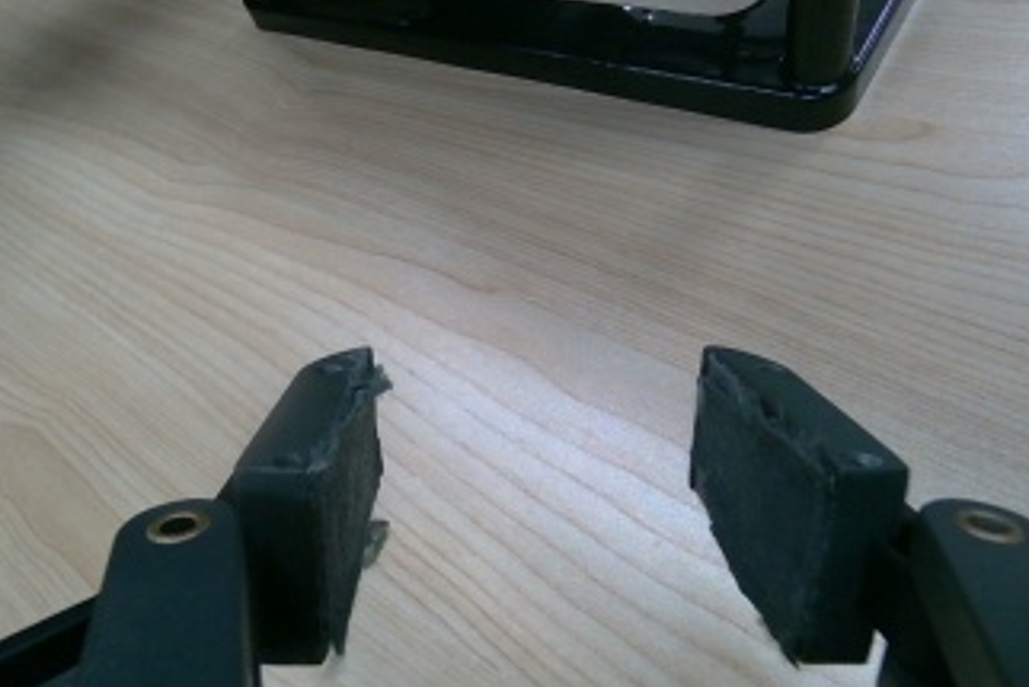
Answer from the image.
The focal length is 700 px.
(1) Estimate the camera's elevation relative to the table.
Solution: 16.5cm.
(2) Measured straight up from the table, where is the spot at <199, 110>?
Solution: 0.0cm.
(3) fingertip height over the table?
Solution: 6.6cm.
